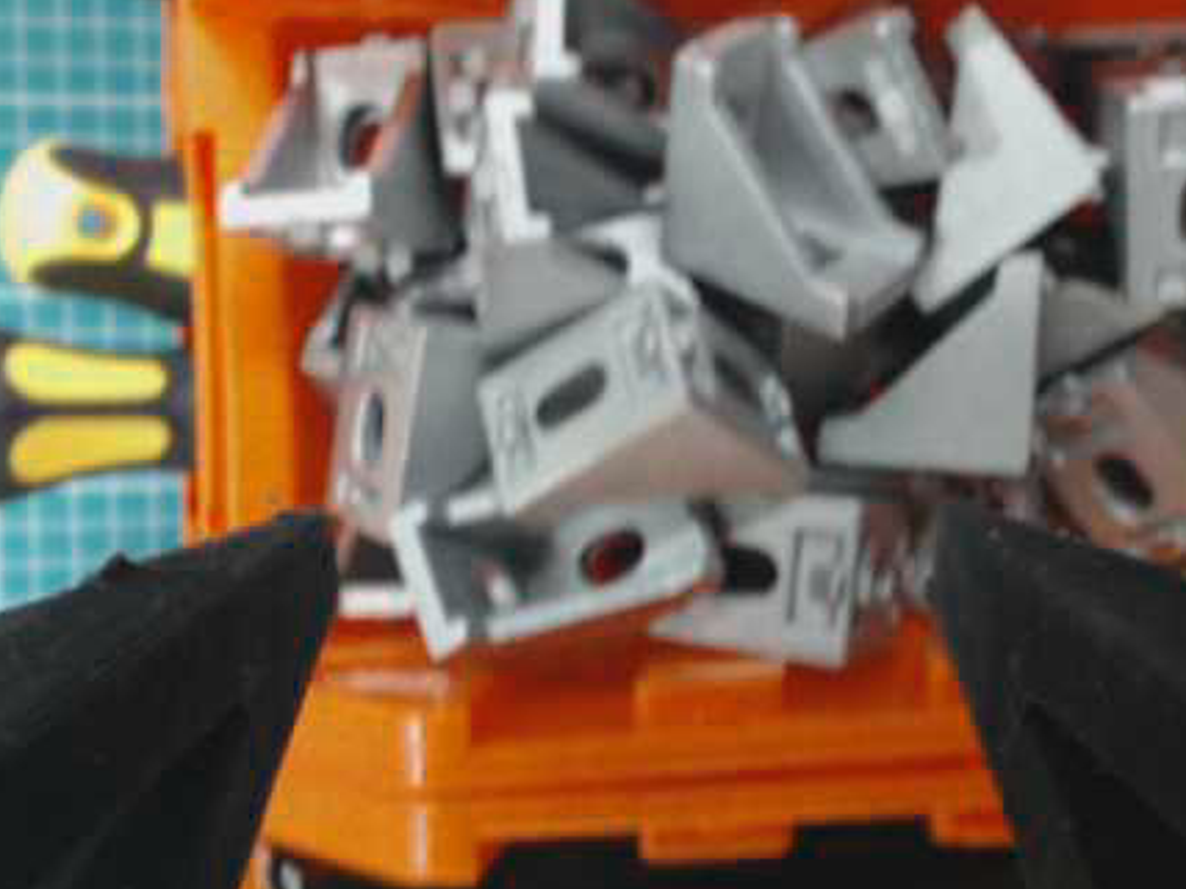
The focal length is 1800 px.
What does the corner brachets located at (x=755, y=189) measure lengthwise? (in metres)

Estimated 0.039 m.

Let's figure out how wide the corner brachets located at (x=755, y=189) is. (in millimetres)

I'd say 26 mm.

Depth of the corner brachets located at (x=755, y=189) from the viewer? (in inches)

I'd estimate 8.5 in.

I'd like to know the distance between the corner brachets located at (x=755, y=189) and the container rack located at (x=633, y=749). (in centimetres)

Around 6.8 cm.

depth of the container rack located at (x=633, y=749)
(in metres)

About 0.207 m from the camera.

